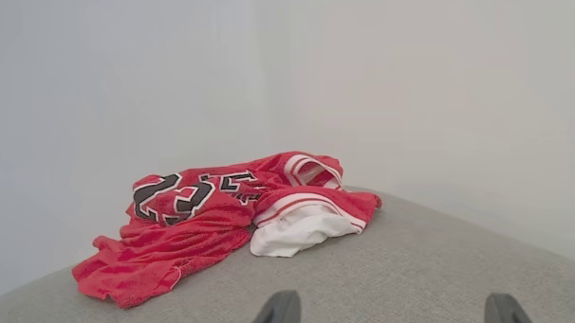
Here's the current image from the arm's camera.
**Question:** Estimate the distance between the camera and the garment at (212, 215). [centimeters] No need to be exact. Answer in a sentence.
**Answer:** Seen from the camera, the garment at (212, 215) lies at a depth of 48 centimetres.

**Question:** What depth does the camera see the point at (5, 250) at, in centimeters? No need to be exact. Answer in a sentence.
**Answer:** The range from the camera to the point at (5, 250) is 86 centimetres.

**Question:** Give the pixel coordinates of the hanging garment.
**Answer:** I can't tell, because I don't see any hanging garment.

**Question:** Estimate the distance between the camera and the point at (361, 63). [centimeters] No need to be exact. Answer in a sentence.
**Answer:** From where the picture was taken, the point at (361, 63) is about 77 centimetres away.

